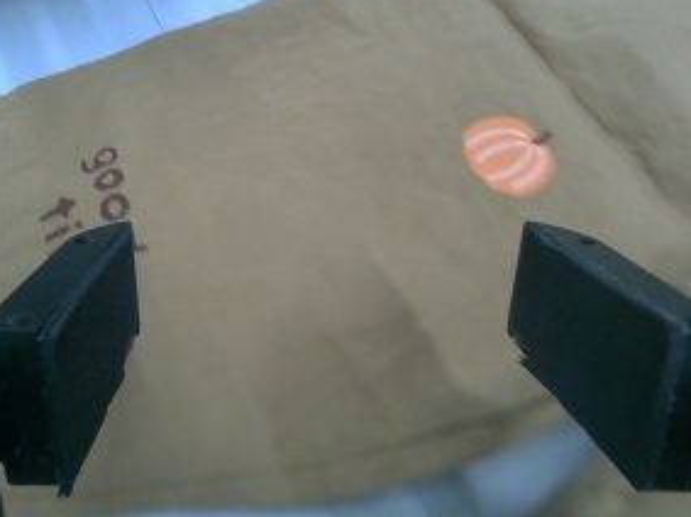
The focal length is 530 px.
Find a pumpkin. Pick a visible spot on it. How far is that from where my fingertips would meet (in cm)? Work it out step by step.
Where the fingertips would meet: at (317, 254), depth ≈ 11.2 cm
Pumpkin: at (506, 154), depth ≈ 16.2 cm
Ahead = object depth - fingertip depth = 16.2 - 11.2 = 5.0 cm
Right of the fingertips ≈ 6.2 cm
Down from the fingertips ≈ -2.8 cm
Straight-line distance = sqrt(ahead^2 + right^2 + down^2) = sqrt(5.0^2 + 6.2^2 + (-2.8)^2) = 8.4 cm
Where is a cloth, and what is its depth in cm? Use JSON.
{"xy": [308, 176], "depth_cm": 16.5}
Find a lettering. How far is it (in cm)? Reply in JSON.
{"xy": [118, 208], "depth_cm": 16.3}
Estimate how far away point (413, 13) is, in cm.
19.6
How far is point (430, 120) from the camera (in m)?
0.172
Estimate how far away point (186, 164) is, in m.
0.170
